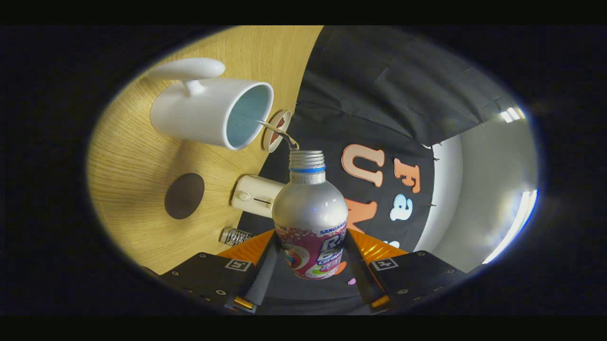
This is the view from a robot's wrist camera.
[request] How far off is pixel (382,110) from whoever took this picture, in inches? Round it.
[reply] 30 in
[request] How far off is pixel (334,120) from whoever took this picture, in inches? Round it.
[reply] 34 in
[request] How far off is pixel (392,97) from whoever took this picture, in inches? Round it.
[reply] 26 in
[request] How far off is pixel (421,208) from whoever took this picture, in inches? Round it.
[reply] 36 in
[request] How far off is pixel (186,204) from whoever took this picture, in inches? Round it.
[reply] 9 in
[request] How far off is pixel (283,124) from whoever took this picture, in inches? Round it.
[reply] 23 in
